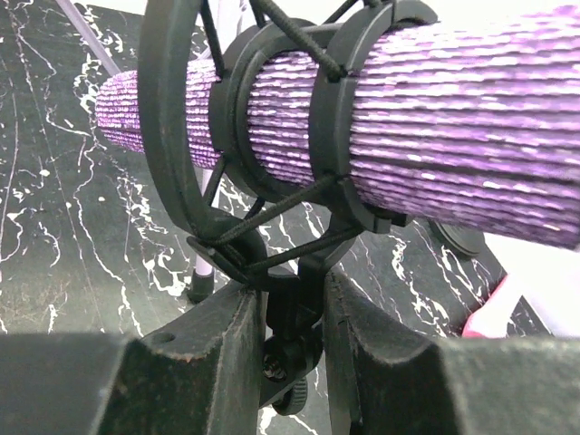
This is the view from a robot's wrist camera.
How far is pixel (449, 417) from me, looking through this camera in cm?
3.3 centimeters or so.
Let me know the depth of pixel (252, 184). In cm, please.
About 10.9 centimeters.
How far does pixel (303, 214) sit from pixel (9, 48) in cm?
My estimate is 34.0 centimeters.
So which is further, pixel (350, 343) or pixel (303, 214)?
Pixel (303, 214) lies farther out.
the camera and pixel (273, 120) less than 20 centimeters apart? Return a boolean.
true
